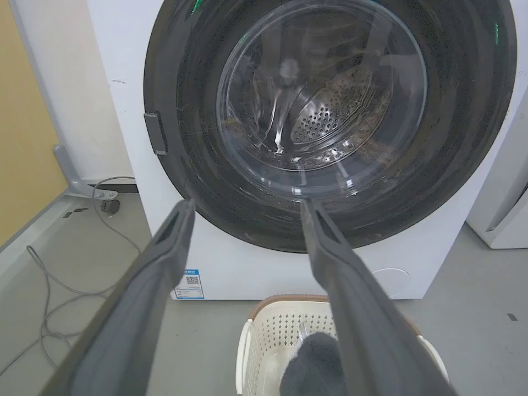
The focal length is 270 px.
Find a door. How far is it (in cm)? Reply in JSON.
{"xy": [454, 137], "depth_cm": 37.1}
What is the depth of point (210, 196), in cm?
44.6
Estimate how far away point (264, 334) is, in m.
0.515
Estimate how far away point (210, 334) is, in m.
0.613
